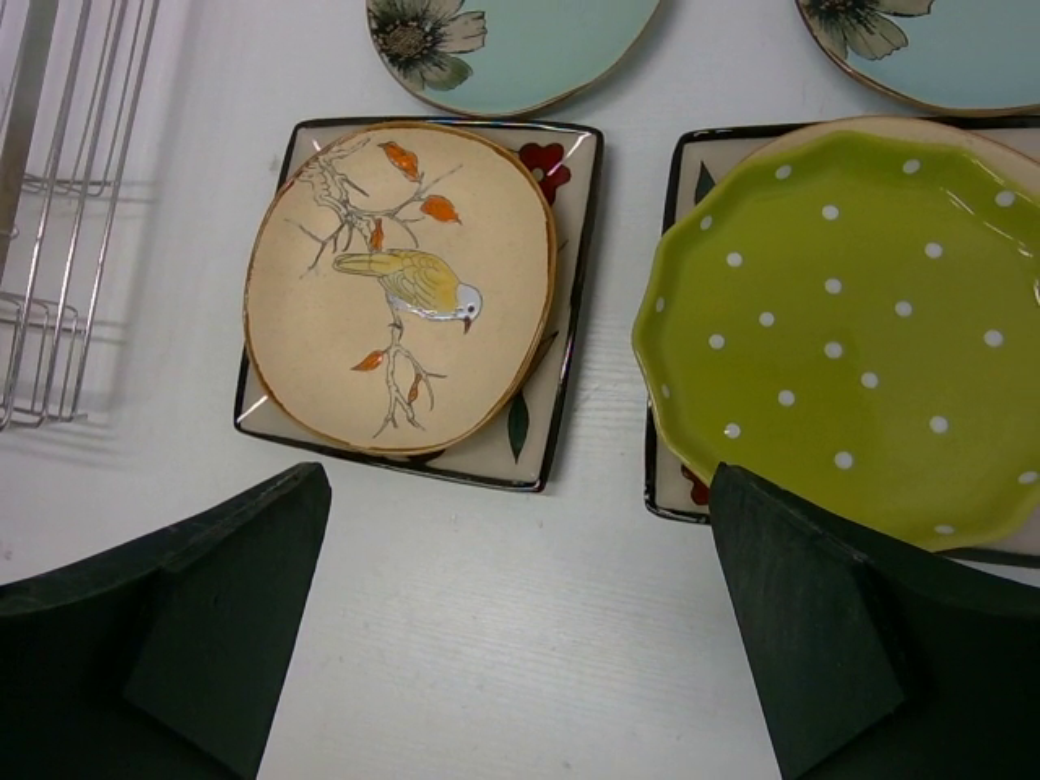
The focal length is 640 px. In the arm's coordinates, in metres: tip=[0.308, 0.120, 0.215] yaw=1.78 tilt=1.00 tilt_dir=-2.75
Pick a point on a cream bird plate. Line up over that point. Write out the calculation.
Cream bird plate: pixel (398, 285)
Spot straight below the gripper: (626, 472)
Gap right in the image ~ -0.129 m
Gap up in the image ~ 0.111 m
Image right, in the arm's axes = (cos(yaw), sin(yaw)) = (cos(1.78), sin(1.78)) = (-0.208, 0.978)
Image up, in the arm's axes = (-sin(yaw), cos(yaw)) = (-0.978, -0.208)
Move = gap right * image right + gap up * image up = -0.129 * (-0.208, 0.978) + 0.111 * (-0.978, -0.208) = (-0.082, -0.149) m
New position = tip + move = (0.308, 0.120) + (-0.082, -0.149) = (0.226, -0.029) m
Length of the move = sqrt((-0.082)**2 + (-0.149)**2) = 0.170 m
Lined up before the move (within 0.02 m)? 0.170 >= 0.02, so no
